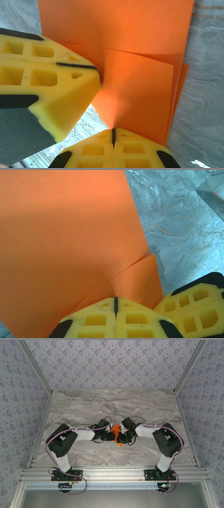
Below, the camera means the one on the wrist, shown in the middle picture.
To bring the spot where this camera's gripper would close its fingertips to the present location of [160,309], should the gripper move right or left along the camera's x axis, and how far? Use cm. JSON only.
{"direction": "right", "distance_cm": 3.6}

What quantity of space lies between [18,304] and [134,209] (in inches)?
3.59

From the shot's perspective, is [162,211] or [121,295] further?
[162,211]

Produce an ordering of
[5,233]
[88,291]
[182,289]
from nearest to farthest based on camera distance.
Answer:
[5,233], [88,291], [182,289]

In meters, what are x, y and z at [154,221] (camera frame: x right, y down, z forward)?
(0.034, -0.028, 0.114)

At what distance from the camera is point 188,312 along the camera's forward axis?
0.289 feet

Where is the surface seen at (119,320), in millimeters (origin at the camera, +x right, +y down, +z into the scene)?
(3, 30, 62)

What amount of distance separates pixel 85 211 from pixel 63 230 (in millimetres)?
17

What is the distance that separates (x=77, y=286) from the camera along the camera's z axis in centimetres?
8.1

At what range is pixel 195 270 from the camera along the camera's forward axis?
156mm

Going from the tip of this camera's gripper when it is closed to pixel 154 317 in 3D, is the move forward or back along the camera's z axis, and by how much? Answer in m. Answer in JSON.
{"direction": "back", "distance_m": 0.029}

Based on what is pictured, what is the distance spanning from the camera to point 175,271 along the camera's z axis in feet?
0.443

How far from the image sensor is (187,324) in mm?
82

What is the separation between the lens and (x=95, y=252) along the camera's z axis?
8.6cm

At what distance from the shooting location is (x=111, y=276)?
9.3cm

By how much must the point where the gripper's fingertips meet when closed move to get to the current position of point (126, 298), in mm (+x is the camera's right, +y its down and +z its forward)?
(8, -3, 8)

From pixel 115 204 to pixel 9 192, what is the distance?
0.057 m

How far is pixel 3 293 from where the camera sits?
62mm

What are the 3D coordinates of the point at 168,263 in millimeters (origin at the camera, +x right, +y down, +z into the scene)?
(51, 9, 128)

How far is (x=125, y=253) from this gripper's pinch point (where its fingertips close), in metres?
0.036

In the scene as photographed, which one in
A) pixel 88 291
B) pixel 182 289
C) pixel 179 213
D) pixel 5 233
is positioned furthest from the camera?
pixel 179 213

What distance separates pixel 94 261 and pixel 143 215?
5.4 cm

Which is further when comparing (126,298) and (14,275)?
(126,298)

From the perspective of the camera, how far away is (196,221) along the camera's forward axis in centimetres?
15.0

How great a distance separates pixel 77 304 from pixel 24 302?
1.06 inches

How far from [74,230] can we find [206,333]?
90 mm
